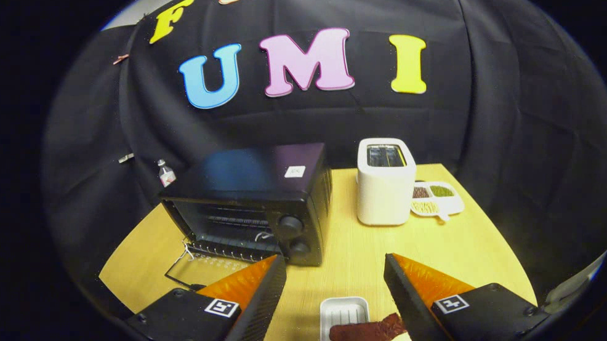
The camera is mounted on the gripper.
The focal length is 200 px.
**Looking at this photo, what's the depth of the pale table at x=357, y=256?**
About 335 millimetres.

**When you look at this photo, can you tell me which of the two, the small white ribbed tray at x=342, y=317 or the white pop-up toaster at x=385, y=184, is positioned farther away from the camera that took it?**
The white pop-up toaster.

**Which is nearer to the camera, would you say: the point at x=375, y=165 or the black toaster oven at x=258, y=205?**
The black toaster oven at x=258, y=205.

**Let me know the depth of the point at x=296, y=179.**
About 308 millimetres.

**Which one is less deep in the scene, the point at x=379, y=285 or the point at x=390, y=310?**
The point at x=390, y=310.

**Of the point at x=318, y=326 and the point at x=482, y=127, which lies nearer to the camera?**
The point at x=318, y=326.

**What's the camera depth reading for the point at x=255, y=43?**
About 653 millimetres.

